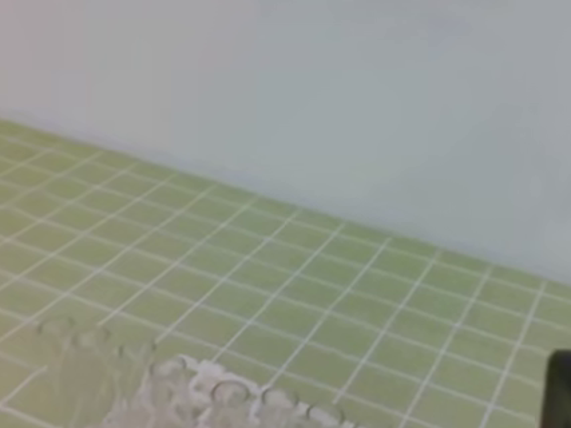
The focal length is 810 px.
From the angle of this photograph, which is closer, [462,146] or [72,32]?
[462,146]

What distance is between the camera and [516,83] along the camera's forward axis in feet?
2.137

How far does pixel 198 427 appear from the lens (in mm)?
434

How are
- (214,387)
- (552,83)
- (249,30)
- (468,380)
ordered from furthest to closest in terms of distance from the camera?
(249,30)
(552,83)
(468,380)
(214,387)

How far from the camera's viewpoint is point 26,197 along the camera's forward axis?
2.591 ft

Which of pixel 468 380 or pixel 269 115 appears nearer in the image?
pixel 468 380

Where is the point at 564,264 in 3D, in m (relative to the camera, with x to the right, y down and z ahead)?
(0.243, 0.043, 0.696)

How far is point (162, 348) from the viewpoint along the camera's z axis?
595 mm

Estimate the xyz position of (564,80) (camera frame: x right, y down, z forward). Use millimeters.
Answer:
(219, -104, 633)

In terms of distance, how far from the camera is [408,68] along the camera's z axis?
692 millimetres

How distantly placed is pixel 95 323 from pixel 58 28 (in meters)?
0.374

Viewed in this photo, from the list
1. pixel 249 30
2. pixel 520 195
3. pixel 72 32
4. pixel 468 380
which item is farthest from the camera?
pixel 72 32

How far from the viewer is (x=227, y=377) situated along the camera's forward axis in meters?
0.470

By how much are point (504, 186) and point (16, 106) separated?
0.555 metres

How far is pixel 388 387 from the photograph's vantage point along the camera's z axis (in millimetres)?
565

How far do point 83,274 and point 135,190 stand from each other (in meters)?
0.157

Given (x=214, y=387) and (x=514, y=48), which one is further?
(x=514, y=48)

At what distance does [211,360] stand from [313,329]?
84mm

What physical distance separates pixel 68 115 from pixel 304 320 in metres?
0.418

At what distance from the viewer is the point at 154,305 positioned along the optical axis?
0.641 metres

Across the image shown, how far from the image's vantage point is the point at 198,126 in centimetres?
82.7

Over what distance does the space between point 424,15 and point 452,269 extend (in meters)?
0.217

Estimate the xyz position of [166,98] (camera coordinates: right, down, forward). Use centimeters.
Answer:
(-11.9, -11.6, 83.3)
